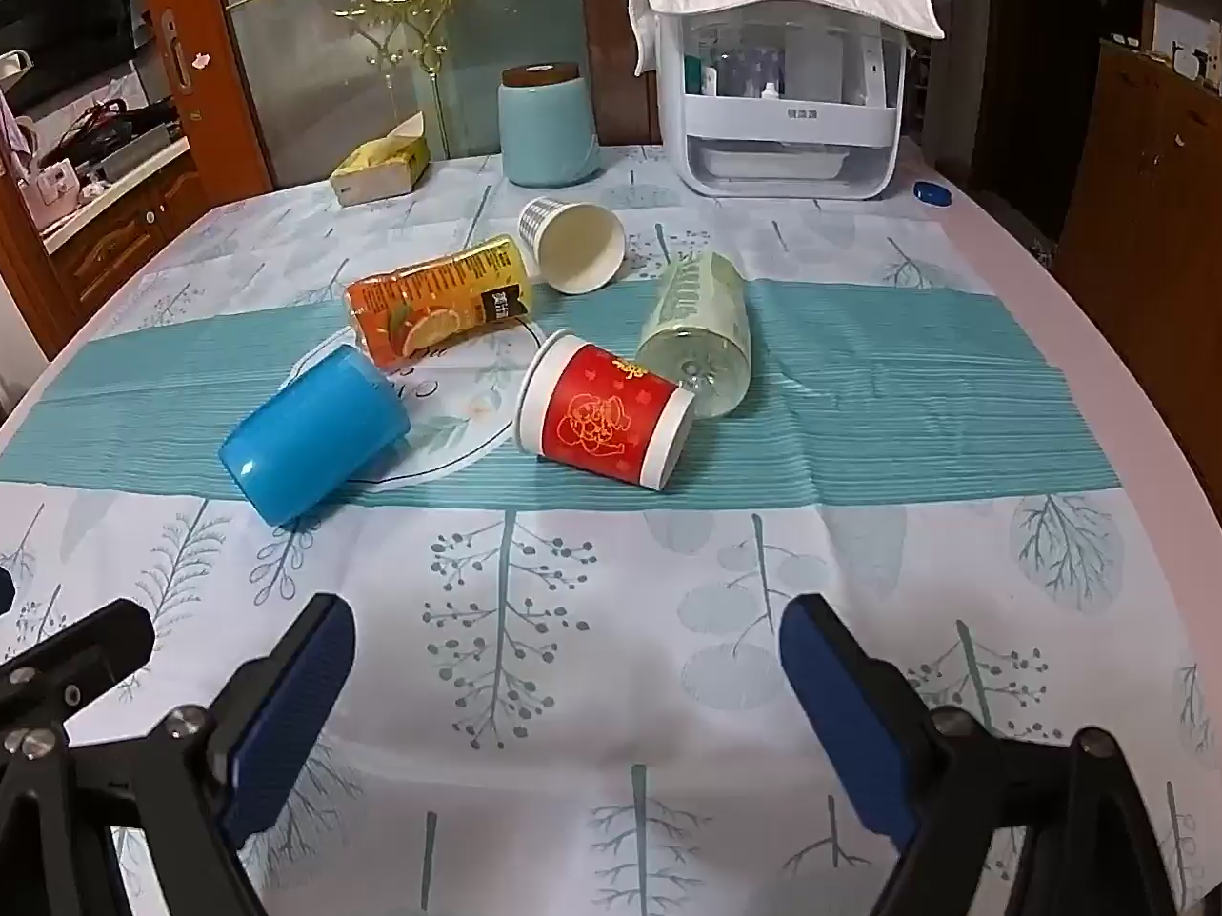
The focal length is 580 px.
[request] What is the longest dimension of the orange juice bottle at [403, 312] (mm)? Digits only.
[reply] 121
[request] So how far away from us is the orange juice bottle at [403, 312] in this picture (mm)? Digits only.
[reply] 367
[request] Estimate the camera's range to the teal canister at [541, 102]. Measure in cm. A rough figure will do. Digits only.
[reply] 54
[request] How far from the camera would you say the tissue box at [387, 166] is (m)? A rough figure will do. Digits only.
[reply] 0.62
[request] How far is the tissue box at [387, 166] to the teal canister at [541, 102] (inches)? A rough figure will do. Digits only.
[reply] 8
